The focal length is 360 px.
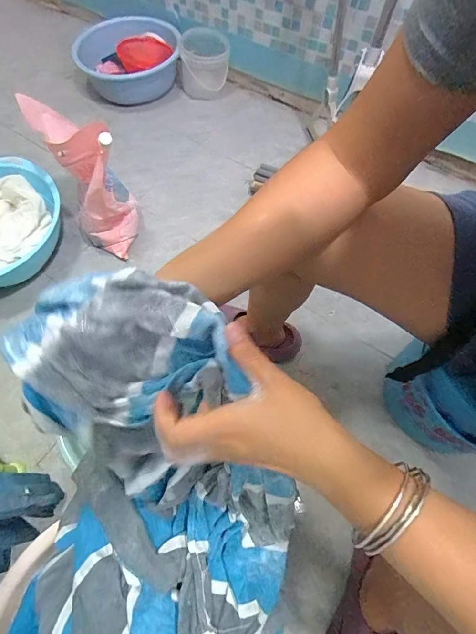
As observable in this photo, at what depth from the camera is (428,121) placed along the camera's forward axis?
27.4cm

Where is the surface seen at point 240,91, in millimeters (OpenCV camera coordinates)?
(5, -769, 1184)

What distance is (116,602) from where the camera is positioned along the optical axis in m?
0.449

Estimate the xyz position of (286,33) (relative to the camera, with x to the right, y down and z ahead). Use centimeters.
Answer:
(13.4, -80.0, 97.7)

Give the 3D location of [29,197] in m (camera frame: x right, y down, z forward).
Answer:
(-0.505, -0.292, 0.832)

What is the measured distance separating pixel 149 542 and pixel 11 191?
2.763 feet

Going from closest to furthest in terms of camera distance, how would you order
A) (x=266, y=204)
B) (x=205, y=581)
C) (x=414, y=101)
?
(x=414, y=101) < (x=266, y=204) < (x=205, y=581)

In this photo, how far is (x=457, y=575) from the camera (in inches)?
8.29

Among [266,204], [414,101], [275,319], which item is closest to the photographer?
[414,101]

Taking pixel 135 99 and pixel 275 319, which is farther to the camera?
pixel 135 99

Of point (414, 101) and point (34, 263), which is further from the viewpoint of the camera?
point (34, 263)

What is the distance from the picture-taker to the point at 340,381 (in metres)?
0.794

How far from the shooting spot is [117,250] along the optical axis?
87.9 centimetres

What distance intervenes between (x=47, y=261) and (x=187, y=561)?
0.752 metres

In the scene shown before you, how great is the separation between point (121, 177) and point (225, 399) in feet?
3.005

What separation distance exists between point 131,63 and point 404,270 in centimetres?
122.0

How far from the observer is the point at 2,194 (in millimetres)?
868

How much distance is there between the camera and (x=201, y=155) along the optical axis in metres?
1.073

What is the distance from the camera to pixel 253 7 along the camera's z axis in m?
0.966

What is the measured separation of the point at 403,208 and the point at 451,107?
0.186 m

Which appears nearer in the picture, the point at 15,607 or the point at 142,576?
the point at 142,576

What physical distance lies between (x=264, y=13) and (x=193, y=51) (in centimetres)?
23.2

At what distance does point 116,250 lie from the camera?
0.878 meters
